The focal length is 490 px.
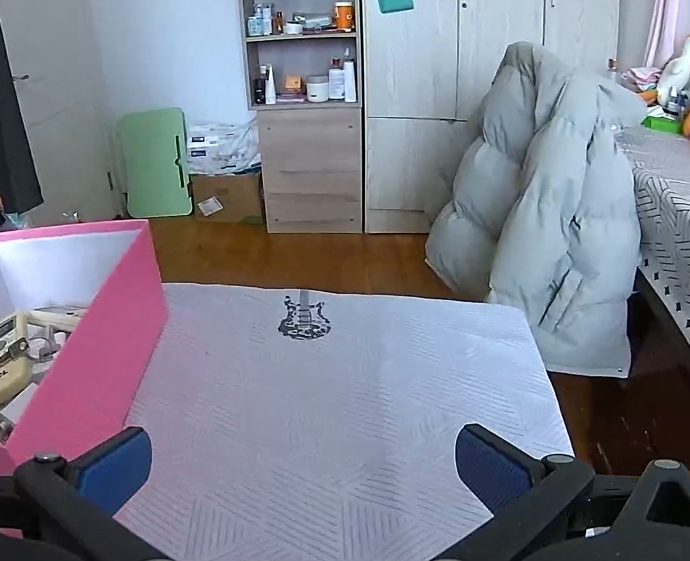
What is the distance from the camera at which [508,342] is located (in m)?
0.46

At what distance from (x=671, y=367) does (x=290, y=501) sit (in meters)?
0.84

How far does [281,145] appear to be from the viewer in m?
2.08

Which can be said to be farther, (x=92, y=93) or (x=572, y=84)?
(x=92, y=93)

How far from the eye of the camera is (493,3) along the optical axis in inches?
67.17

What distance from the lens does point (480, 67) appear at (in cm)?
185.5

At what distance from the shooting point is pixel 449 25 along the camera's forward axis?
1769 millimetres

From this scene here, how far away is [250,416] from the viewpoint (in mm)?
374

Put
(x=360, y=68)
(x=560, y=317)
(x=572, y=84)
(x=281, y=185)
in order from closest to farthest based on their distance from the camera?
(x=572, y=84) < (x=560, y=317) < (x=360, y=68) < (x=281, y=185)

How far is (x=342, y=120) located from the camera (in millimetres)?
2009

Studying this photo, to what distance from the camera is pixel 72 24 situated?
1.83m

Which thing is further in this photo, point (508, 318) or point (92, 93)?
point (92, 93)

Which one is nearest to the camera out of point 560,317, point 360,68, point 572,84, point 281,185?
point 572,84

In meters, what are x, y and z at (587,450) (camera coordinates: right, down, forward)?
(0.639, 0.423, 1.110)

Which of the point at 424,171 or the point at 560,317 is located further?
the point at 424,171

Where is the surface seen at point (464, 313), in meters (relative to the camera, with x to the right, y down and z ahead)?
(0.125, 0.033, 0.503)

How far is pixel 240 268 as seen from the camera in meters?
2.02

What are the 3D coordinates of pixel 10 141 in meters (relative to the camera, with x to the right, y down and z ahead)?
(-0.722, -0.324, 0.869)

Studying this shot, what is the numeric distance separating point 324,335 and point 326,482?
170 millimetres

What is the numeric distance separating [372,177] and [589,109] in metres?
1.40

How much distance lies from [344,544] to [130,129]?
8.221 ft

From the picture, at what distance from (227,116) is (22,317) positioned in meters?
2.06

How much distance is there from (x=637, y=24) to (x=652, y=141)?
1.02 meters
